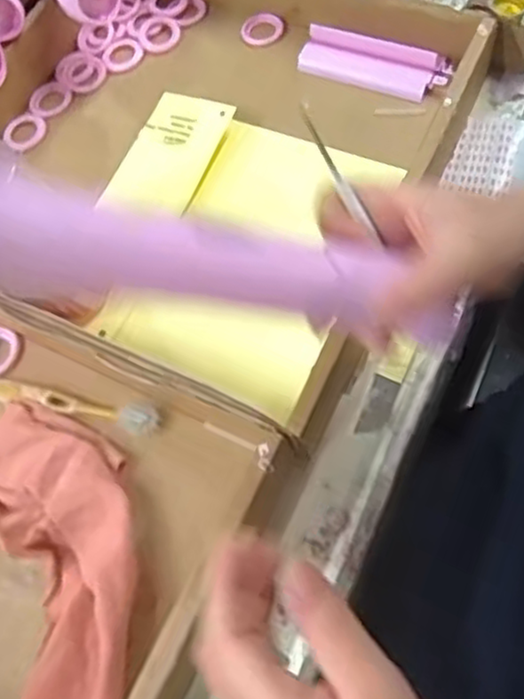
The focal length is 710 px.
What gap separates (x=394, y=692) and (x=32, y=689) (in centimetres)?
21.1

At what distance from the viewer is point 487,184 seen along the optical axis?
19.78 inches

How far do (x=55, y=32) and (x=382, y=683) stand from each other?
1.894 ft

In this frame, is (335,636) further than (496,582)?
No

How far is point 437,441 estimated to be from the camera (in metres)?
0.565

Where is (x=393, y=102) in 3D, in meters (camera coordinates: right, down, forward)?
(0.105, -0.197, 0.538)

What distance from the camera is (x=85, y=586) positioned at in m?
0.440

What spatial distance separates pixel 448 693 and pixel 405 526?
10.9 cm

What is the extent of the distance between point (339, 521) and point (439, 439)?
157 mm

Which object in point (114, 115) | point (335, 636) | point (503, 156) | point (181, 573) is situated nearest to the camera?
point (335, 636)

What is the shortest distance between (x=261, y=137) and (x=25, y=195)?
0.336m

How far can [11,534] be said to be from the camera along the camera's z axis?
1.450 feet

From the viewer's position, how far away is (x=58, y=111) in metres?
0.604

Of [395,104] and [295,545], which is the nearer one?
[295,545]

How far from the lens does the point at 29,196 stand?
244mm

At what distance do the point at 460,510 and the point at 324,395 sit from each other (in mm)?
198

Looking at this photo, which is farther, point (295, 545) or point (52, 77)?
point (52, 77)

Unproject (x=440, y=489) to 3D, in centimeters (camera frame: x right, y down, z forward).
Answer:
(13.7, 10.1, 55.5)

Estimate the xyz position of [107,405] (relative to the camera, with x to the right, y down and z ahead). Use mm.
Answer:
(-100, 32, 490)

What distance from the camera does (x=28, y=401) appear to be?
494mm

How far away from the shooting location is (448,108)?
0.465m

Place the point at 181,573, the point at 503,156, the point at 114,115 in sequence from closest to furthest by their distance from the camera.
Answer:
the point at 181,573 < the point at 503,156 < the point at 114,115

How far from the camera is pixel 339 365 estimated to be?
414 mm
